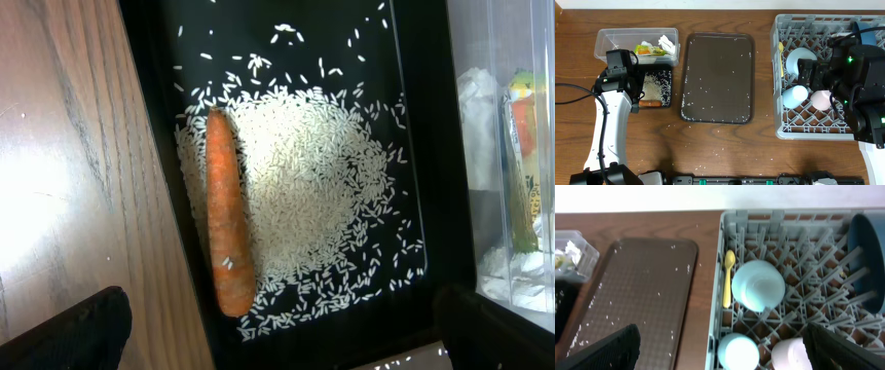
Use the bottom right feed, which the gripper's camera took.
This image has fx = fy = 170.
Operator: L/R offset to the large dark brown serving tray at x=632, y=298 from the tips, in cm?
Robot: 24.5 cm left.
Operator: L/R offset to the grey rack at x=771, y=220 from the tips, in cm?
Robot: 14.3 cm right.
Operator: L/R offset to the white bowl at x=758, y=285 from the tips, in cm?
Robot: 8.0 cm right.
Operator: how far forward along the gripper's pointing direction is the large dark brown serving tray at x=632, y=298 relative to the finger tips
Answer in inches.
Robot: 13.0 in.
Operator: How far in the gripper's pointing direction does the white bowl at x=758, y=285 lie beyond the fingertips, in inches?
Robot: 9.2 in.
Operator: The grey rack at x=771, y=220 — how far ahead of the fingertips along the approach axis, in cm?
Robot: 40.7 cm.
